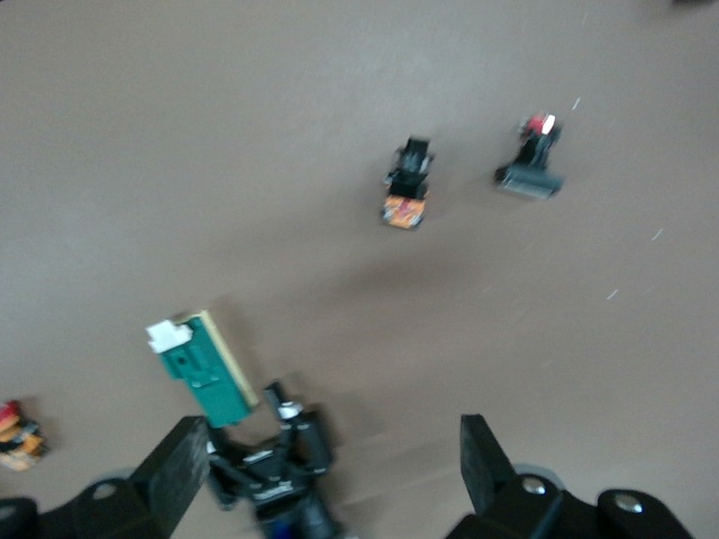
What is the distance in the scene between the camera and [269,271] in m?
0.436

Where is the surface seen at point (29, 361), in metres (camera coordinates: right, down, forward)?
(-0.377, 0.102, 0.488)

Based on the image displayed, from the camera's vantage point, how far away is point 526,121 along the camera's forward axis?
0.378 m

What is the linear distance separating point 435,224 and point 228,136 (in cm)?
20.9

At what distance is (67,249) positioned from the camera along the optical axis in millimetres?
444

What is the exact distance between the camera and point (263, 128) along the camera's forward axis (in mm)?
397

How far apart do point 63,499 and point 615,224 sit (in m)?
0.714

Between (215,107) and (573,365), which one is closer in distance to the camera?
(215,107)

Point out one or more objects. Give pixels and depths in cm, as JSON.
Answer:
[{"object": "load switch", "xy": [202, 371], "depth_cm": 43.6}]

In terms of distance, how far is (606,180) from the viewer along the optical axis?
1.276 feet

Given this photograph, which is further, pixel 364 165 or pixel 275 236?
pixel 275 236

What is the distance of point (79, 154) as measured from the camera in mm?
415

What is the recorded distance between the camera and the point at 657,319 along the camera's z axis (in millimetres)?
424

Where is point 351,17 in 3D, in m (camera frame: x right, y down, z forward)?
(-0.009, -0.215, 0.366)

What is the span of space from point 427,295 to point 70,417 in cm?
44.1

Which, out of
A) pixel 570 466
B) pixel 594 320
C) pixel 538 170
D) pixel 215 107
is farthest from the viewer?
pixel 570 466

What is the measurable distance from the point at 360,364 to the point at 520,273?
18.8cm

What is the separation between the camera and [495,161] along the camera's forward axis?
0.391 meters
